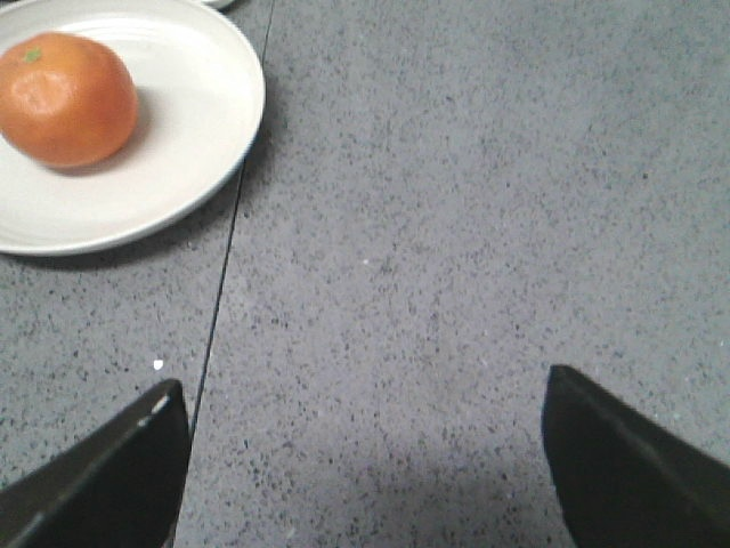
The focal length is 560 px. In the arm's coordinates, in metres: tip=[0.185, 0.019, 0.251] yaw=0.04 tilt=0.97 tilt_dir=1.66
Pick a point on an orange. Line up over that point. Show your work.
Orange: pixel (70, 103)
Spot straight below the gripper: (397, 528)
Error right in the image ~ -0.149 m
Error up in the image ~ 0.187 m
Image right, in the arm's axes = (cos(yaw), sin(yaw)) = (cos(0.04), sin(0.04)) = (0.999, 0.040)
Image up, in the arm's axes = (-sin(yaw), cos(yaw)) = (-0.040, 0.999)
Move = error right * image right + error up * image up = -0.149 * (0.999, 0.040) + 0.187 * (-0.040, 0.999) = (-0.156, 0.181) m
Goal = tip + move = (0.185, 0.019) + (-0.156, 0.181) = (0.029, 0.200) m
Distance to move = sqrt((-0.156)**2 + 0.181**2) = 0.239 m
Lined up before the move (within 0.02 m)? 0.239 >= 0.02, so no
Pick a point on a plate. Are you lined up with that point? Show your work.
Plate: pixel (194, 67)
Spot straight below the gripper: (397, 528)
Error right in the image ~ -0.111 m
Error up in the image ~ 0.266 m
Image right, in the arm's axes = (cos(yaw), sin(yaw)) = (cos(0.04), sin(0.04)) = (0.999, 0.040)
Image up, in the arm's axes = (-sin(yaw), cos(yaw)) = (-0.040, 0.999)
Move = error right * image right + error up * image up = -0.111 * (0.999, 0.040) + 0.266 * (-0.040, 0.999) = (-0.122, 0.261) m
Goal = tip + move = (0.185, 0.019) + (-0.122, 0.261) = (0.063, 0.280) m
Distance to move = sqrt((-0.122)**2 + 0.261**2) = 0.288 m
Lined up (within 0.02 m)? 0.288 >= 0.02, so no
